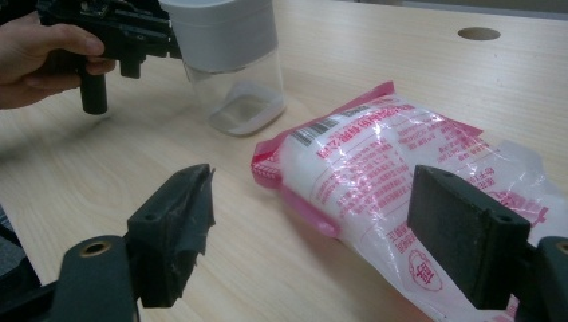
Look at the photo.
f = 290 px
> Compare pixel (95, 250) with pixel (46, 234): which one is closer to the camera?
pixel (95, 250)
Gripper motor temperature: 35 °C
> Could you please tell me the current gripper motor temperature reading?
The gripper motor temperature is 35 °C.
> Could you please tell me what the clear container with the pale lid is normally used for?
It is normally used for storing things.
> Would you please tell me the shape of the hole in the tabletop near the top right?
The hole is round.
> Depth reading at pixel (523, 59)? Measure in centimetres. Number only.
32.7
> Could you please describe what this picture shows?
A plastic bag with pink printing lies on a light wooden table between the gripper's dark fingers, next to a clear container with a pale lid, while a hand holds a black device at the upper left.
